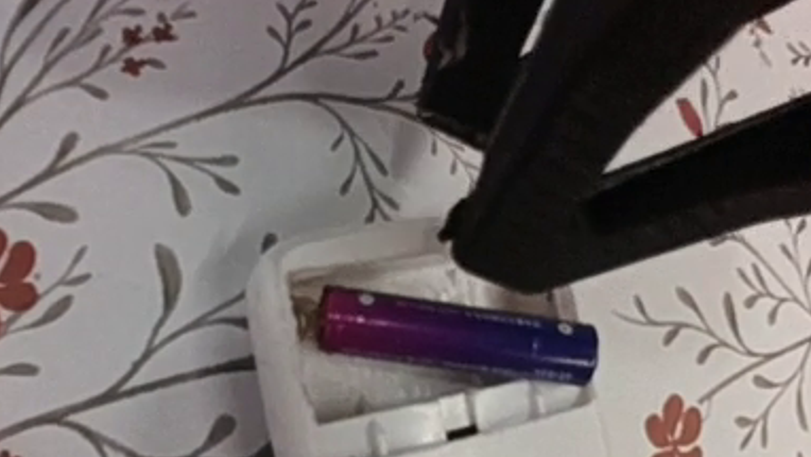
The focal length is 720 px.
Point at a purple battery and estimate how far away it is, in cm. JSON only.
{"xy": [372, 324], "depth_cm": 10.4}
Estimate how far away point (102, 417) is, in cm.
10.0
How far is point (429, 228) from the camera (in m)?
0.115
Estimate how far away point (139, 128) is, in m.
0.109
